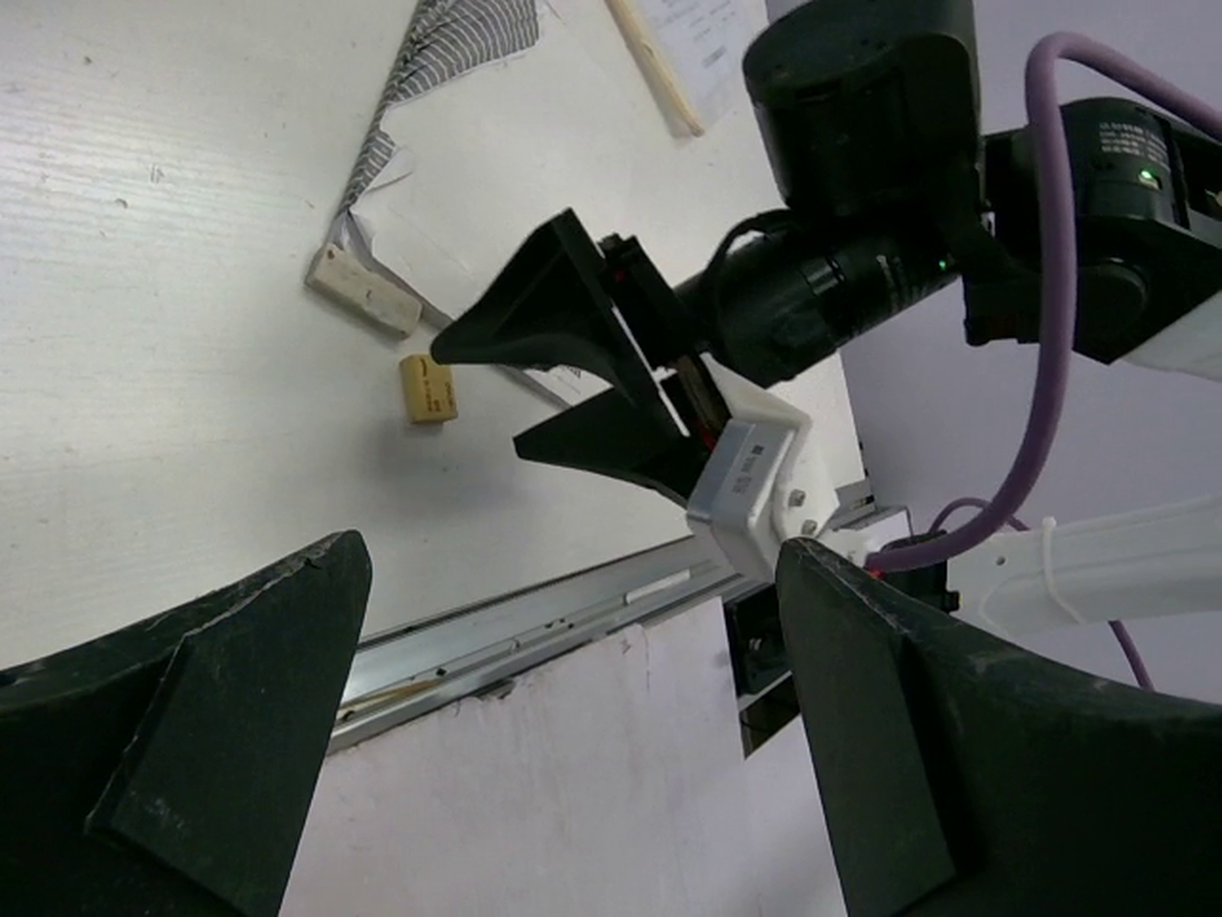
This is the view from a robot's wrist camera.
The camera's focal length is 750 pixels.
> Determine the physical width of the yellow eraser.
approximately 0.025m
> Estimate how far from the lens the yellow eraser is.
approximately 0.367m
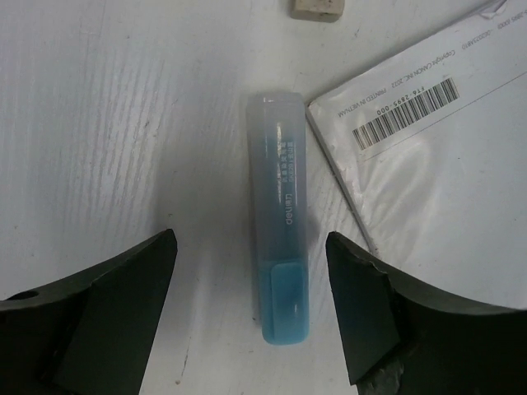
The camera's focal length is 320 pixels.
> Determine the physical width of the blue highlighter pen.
approximately 0.024m
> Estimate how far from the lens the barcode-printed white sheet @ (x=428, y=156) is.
approximately 0.152m
